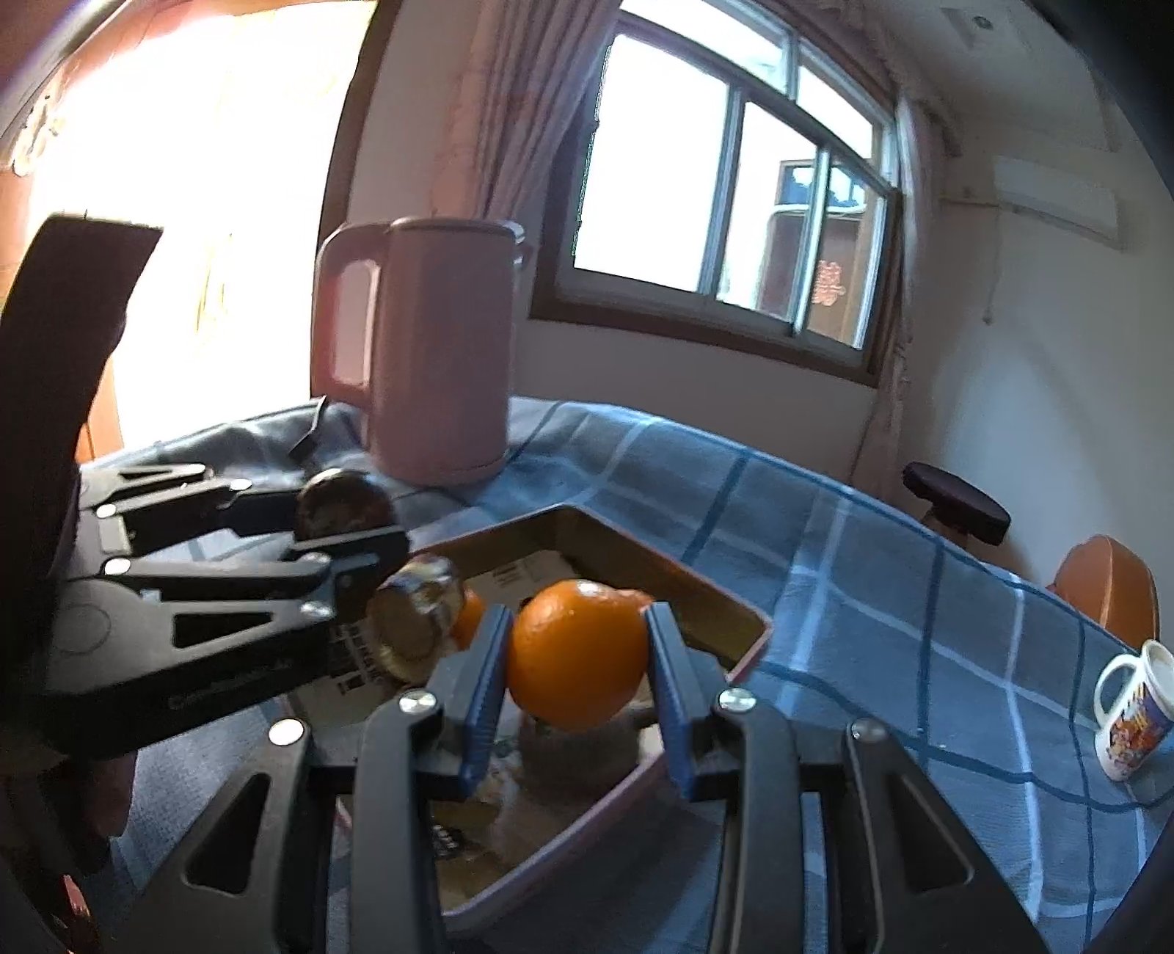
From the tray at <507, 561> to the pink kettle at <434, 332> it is 19.7 centimetres.
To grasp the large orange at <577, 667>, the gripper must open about 3.3 centimetres.
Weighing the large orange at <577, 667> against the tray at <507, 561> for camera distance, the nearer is the large orange.
